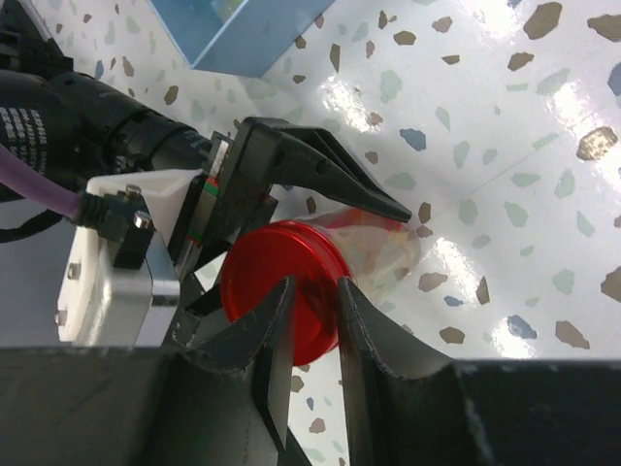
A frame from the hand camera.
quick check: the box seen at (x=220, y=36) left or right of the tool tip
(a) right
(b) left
b
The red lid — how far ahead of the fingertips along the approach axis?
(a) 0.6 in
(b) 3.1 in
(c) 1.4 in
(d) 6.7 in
a
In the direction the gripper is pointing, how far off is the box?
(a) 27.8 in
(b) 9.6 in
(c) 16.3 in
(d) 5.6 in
d
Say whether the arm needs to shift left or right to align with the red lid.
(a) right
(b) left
b
